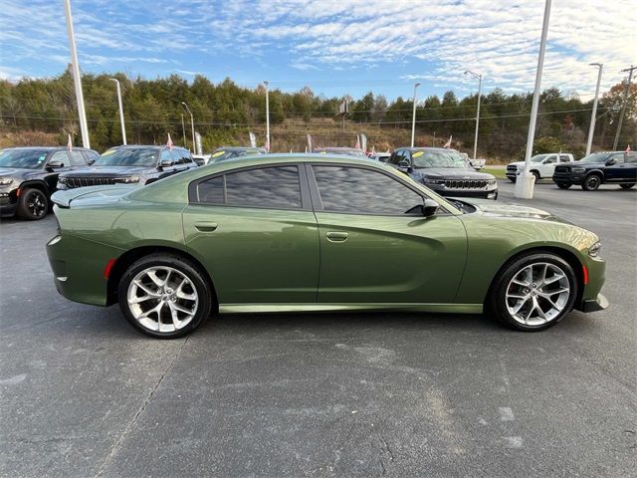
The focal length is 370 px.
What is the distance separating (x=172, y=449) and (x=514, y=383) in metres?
2.21

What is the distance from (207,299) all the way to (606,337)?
347cm

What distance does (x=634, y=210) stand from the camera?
11.3 metres

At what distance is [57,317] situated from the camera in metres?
3.61

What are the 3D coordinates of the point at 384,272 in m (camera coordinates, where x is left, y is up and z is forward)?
(-0.55, -0.28, 3.11)

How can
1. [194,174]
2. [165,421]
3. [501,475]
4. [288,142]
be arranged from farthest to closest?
[288,142] > [194,174] > [165,421] > [501,475]

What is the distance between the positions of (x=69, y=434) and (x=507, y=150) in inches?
3238

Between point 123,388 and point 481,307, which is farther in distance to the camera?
point 481,307

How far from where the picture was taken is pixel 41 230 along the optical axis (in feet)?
24.3

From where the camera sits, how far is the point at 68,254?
3070 mm

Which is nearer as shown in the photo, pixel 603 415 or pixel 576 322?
pixel 603 415

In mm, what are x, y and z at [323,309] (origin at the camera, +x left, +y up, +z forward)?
(-47, -600, 3199)

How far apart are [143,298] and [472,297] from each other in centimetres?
281

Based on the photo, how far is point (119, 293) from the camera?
3.09 metres

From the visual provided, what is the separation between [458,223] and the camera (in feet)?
10.3

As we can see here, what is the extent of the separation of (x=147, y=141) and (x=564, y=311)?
77.9 m

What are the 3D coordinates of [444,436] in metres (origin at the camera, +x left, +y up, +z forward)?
(-0.71, -1.11, 2.11)

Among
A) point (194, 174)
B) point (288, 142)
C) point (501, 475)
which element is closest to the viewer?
point (501, 475)

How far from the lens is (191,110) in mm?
72688

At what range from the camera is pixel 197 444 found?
2.04 m

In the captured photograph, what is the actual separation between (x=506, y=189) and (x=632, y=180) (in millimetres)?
5429

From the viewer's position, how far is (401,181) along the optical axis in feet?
10.6

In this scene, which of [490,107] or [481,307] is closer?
[481,307]
